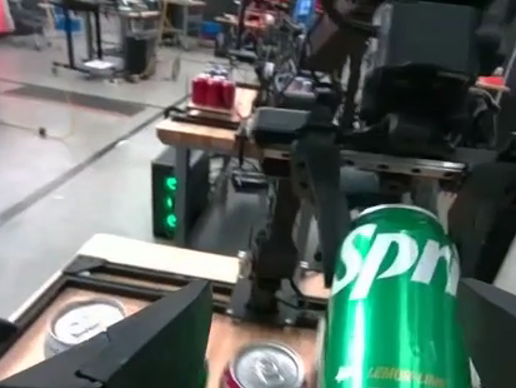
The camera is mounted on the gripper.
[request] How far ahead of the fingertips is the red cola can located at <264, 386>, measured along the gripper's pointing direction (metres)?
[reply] Looks like 0.13 metres.
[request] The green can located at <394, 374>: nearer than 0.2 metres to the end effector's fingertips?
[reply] yes
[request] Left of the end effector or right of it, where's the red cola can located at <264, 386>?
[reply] Easy: left.
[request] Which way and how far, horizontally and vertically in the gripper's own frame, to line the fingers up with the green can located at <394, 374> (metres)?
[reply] Move 0.03 metres right and 0.05 metres down.
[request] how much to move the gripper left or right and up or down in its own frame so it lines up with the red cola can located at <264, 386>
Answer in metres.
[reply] Move 0.04 metres left and 0.14 metres down.
